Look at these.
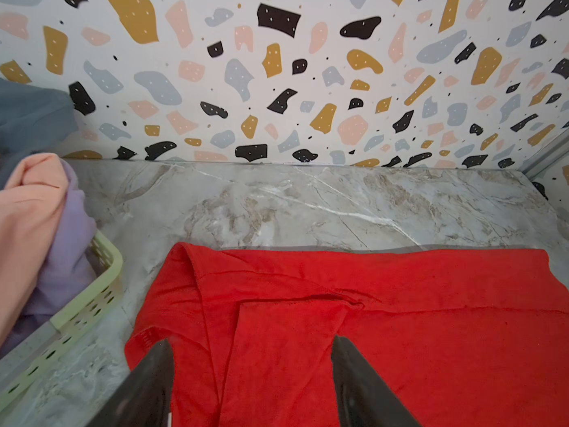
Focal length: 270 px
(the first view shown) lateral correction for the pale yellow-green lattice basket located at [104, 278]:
Left.
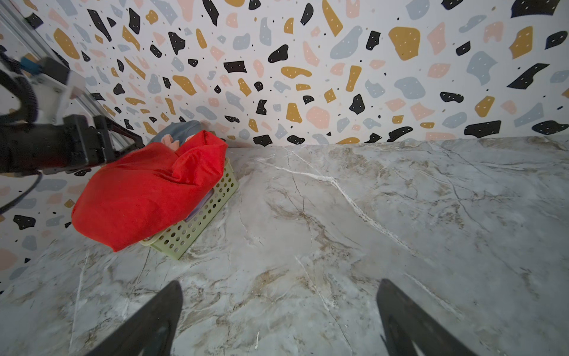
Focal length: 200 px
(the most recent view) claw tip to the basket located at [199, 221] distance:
13.7 inches.
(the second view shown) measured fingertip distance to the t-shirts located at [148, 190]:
11.3 inches.
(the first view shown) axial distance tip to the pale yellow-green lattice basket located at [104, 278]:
4.4 inches.
